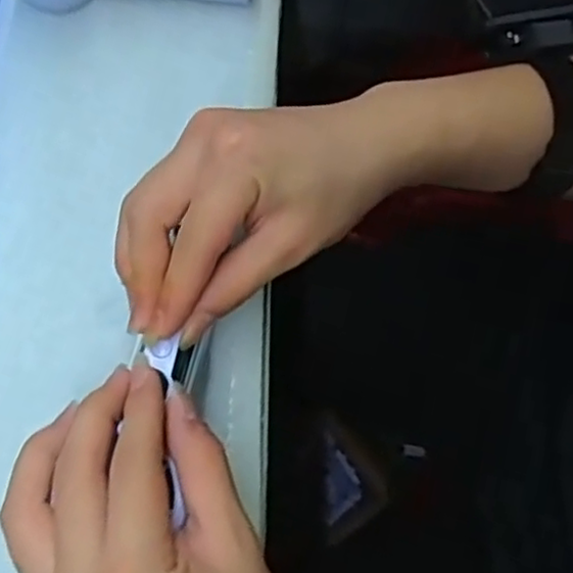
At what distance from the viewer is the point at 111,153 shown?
0.39 metres

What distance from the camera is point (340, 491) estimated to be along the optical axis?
0.94 m

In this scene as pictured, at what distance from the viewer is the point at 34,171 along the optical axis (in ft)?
1.25

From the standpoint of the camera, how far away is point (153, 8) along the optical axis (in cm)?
40.3

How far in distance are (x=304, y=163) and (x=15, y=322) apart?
0.599 feet

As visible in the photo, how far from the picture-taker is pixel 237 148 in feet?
0.89

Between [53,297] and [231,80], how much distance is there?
0.16m

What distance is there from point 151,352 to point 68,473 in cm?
6.0

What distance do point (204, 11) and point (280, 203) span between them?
183 millimetres

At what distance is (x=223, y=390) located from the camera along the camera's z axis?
353 millimetres

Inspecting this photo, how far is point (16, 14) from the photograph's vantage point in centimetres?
40.2

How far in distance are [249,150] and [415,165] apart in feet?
0.28

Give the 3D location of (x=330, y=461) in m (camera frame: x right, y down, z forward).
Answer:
(0.053, 0.221, 0.939)

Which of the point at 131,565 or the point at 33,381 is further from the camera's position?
the point at 33,381

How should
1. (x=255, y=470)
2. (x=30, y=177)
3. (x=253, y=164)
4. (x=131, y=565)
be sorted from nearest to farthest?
(x=131, y=565) < (x=253, y=164) < (x=255, y=470) < (x=30, y=177)

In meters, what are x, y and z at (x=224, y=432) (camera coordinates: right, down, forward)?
(-0.031, 0.070, 0.348)

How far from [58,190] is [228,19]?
0.484 ft

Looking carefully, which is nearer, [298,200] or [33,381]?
[298,200]

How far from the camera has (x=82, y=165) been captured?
383mm

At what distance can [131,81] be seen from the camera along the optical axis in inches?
15.50

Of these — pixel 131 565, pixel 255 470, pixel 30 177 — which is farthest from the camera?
pixel 30 177

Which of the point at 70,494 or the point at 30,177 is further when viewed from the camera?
the point at 30,177

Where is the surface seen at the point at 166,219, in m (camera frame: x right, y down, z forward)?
(-0.052, -0.029, 0.293)
